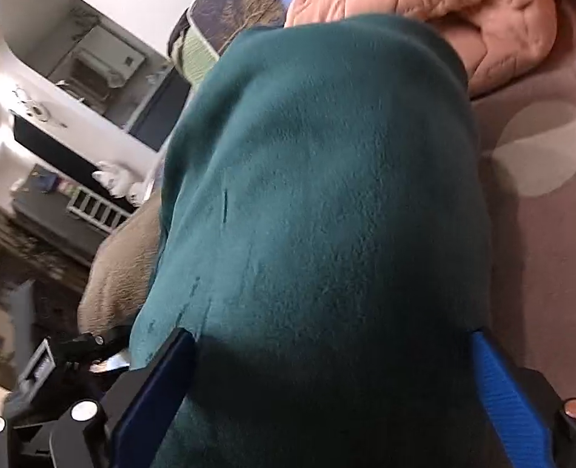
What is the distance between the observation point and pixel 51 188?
12.557 ft

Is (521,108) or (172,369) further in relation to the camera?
(521,108)

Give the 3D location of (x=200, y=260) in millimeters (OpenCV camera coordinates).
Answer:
(-32, 10, 134)

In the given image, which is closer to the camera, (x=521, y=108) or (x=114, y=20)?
(x=521, y=108)

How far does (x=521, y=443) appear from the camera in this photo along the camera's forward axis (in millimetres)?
64

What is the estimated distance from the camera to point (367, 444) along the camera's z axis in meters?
0.090

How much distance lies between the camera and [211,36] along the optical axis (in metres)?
1.312

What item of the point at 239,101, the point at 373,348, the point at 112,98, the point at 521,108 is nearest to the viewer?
the point at 373,348

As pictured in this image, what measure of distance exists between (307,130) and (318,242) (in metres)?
0.044

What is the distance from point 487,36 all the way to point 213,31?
136.1cm

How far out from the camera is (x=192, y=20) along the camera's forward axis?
1.311m

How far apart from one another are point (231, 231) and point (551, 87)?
20.3 centimetres

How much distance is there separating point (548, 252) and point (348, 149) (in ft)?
0.349

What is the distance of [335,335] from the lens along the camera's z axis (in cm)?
9.7

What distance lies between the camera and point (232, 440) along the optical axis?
95 millimetres

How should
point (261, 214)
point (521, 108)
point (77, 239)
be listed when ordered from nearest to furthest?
point (261, 214) < point (521, 108) < point (77, 239)

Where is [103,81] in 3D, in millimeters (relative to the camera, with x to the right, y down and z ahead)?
(-1944, -1541, 3281)

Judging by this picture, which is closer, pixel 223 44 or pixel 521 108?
pixel 521 108

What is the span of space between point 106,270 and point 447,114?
0.574 meters

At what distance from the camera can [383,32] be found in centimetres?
13.8

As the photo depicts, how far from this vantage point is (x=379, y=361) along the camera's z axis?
9.5 centimetres

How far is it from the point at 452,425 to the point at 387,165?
8.4 cm

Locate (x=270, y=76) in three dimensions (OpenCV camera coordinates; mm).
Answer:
(-9, -67, 150)
